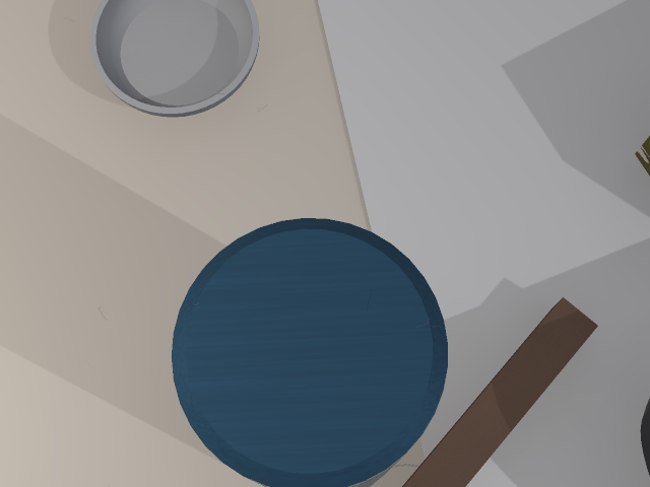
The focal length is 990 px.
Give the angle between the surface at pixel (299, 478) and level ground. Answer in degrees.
Roughly 44°
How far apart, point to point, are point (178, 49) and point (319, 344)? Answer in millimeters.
Roughly 190 millimeters
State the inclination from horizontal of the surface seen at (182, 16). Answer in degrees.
Roughly 0°
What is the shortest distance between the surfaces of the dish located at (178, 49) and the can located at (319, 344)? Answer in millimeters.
Roughly 82 millimeters
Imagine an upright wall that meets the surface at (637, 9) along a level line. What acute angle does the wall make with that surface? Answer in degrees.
Roughly 90°
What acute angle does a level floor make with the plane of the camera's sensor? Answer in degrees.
Roughly 16°
